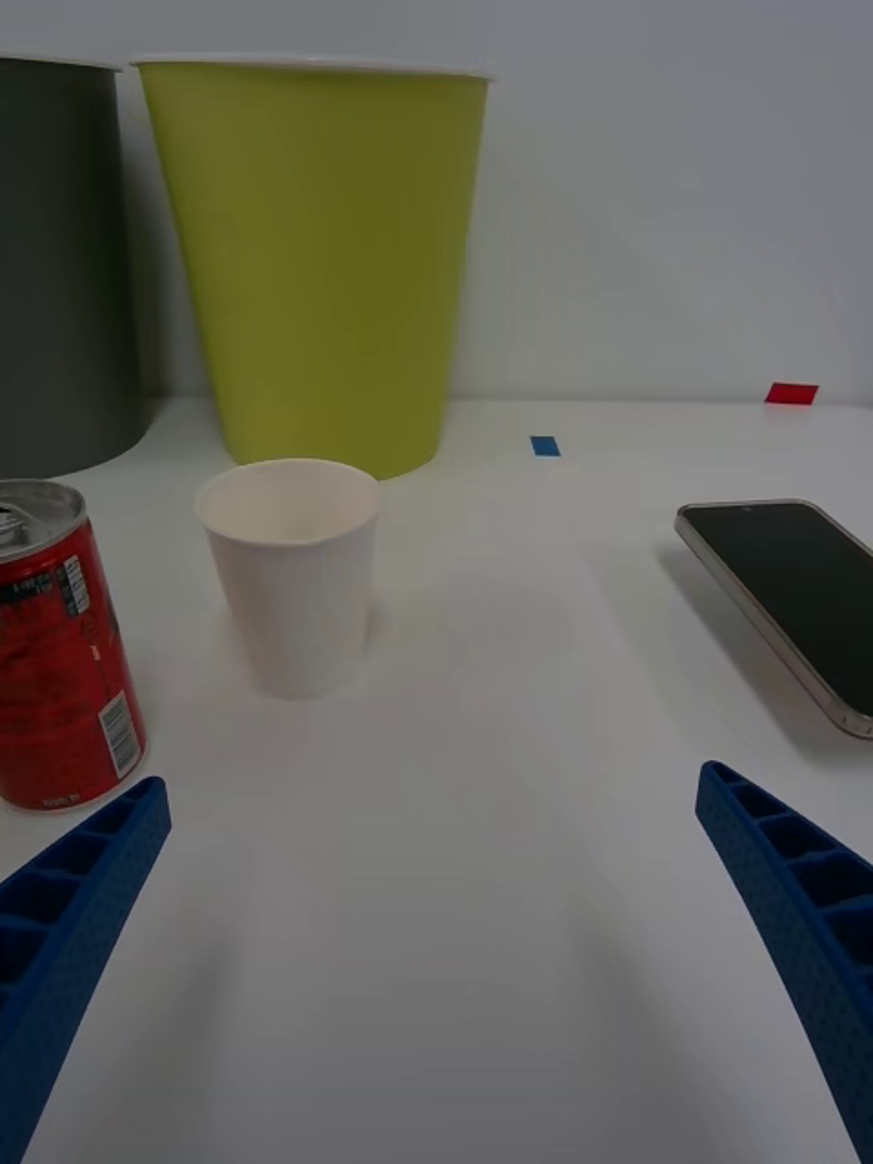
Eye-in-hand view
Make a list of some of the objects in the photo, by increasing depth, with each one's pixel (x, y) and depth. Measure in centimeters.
red soda can: [71, 726], 22.6 cm
white paper cup: [291, 541], 30.9 cm
smartphone: [804, 581], 31.8 cm
yellow-green bin: [321, 210], 36.8 cm
dark gray bin: [71, 397], 45.1 cm

